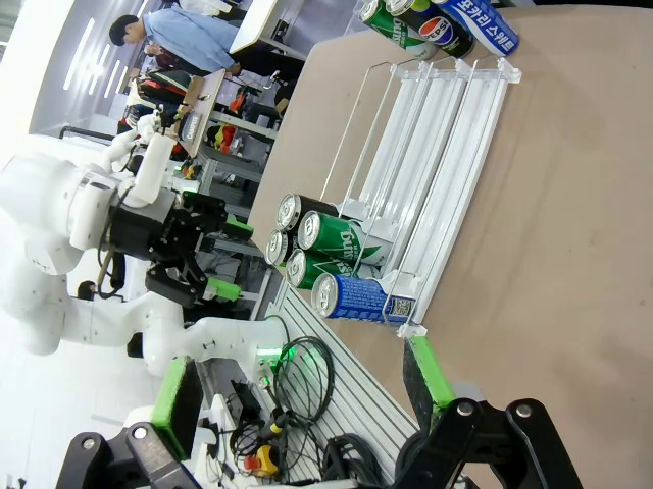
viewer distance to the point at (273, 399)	954mm
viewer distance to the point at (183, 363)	123mm
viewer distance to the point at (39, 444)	1151mm
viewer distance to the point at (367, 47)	717mm
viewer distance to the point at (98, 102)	4271mm
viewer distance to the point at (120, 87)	4550mm
